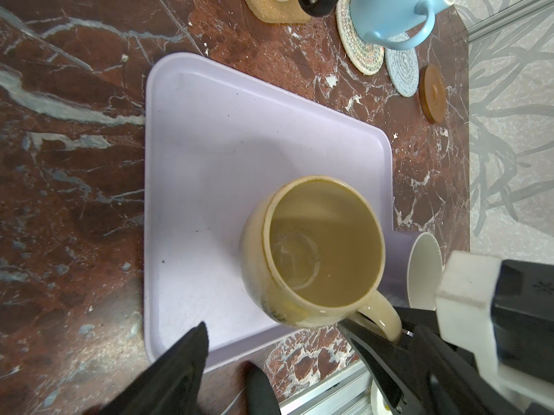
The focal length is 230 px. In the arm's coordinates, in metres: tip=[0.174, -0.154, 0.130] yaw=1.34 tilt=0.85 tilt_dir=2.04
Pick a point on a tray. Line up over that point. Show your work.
Tray: pixel (237, 136)
Spot straight below the gripper: (203, 280)
Offset right in the picture ≈ 0.027 m
Offset up in the picture ≈ 0.113 m
Picture right, in the arm's axes = (cos(yaw), sin(yaw)) = (cos(1.34), sin(1.34)) = (0.229, 0.973)
Picture up, in the arm's axes = (-sin(yaw), cos(yaw)) = (-0.973, 0.229)
Move = offset right * picture right + offset up * picture up = 0.027 * (0.229, 0.973) + 0.113 * (-0.973, 0.229) = (-0.104, 0.052) m
Target = tip + move = (0.174, -0.154) + (-0.104, 0.052) = (0.070, -0.102) m
Length of the move = sqrt((-0.104)^2 + 0.052^2) = 0.116 m
Lined up before moving (within 0.02 m)? 0.116 >= 0.02, so no
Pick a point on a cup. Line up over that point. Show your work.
Cup: pixel (380, 18)
Spot straight below the gripper: (203, 280)
Offset right in the picture ≈ 0.186 m
Offset up in the picture ≈ 0.272 m
Picture right, in the arm's axes = (cos(yaw), sin(yaw)) = (cos(1.34), sin(1.34)) = (0.229, 0.973)
Picture up, in the arm's axes = (-sin(yaw), cos(yaw)) = (-0.973, 0.229)
Move = offset right * picture right + offset up * picture up = 0.186 * (0.229, 0.973) + 0.272 * (-0.973, 0.229) = (-0.222, 0.243) m
Target = tip + move = (0.174, -0.154) + (-0.222, 0.243) = (-0.048, 0.089) m
Length of the move = sqrt((-0.222)^2 + 0.243^2) = 0.329 m
Lined up before moving (within 0.02 m)? 0.329 >= 0.02, so no
